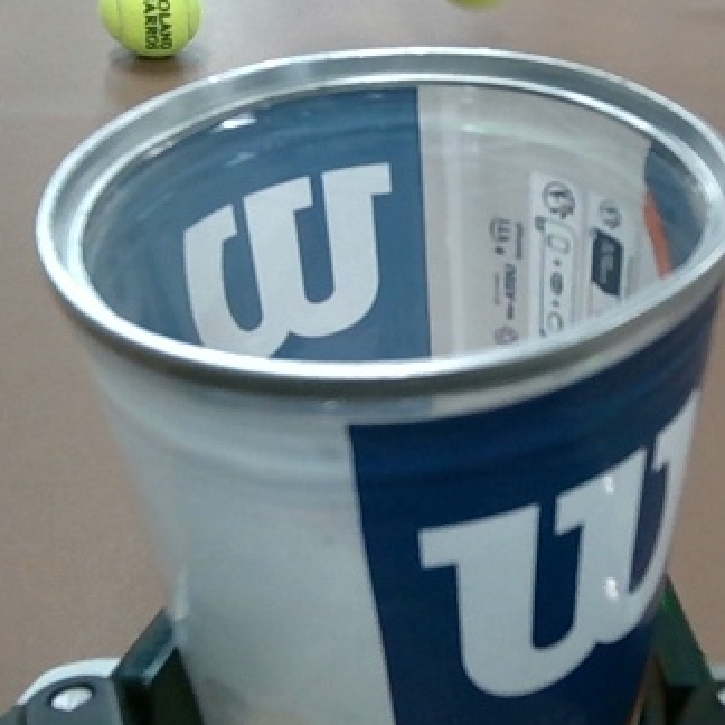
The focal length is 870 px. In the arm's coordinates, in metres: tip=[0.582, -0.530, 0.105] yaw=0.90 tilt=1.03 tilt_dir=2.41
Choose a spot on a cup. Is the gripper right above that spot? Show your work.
Cup: at (394, 294)
Going straight down, the gripper lands: below the picture
Error right in the picture: about -0.009 m
Error up in the picture: about 0.030 m
Picture right, in the arm's axes = (cos(yaw), sin(yaw)) = (cos(0.90), sin(0.90)) = (0.622, 0.783)
Picture up, in the arm's axes = (-sin(yaw), cos(yaw)) = (-0.783, 0.622)
Move = error right * picture right + error up * picture up = -0.009 * (0.622, 0.783) + 0.030 * (-0.783, 0.622) = (-0.029, 0.012) m
Target = tip + move = (0.582, -0.530) + (-0.029, 0.012) = (0.553, -0.518) m
Length of the move = sqrt((-0.029)^2 + 0.012^2) = 0.031 m
Lined up (within 0.02 m)? 0.031 >= 0.02, so no
